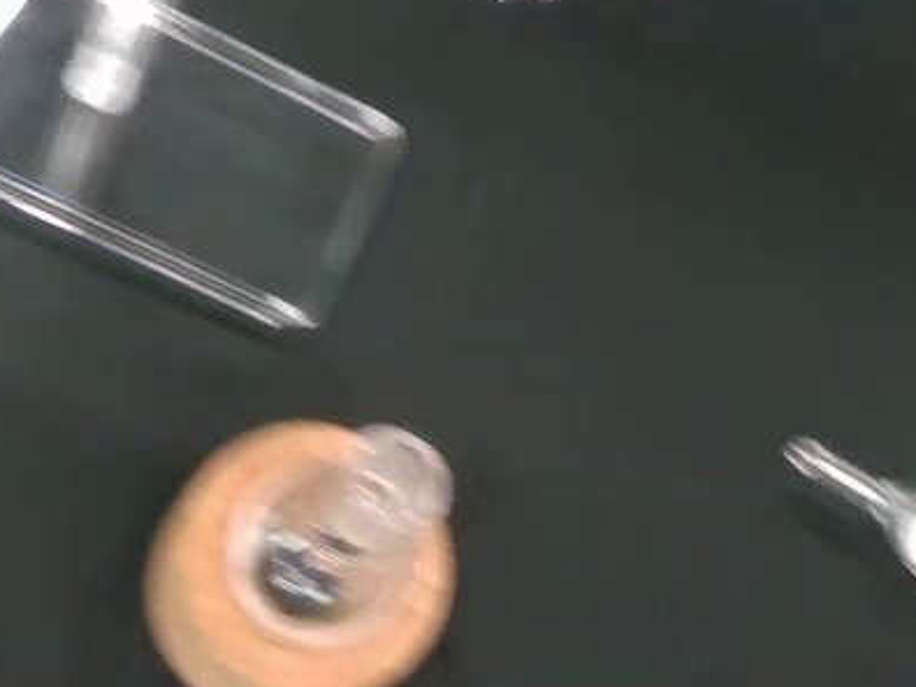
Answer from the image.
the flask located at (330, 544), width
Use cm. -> 4.2 cm
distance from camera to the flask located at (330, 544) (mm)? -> 380 mm
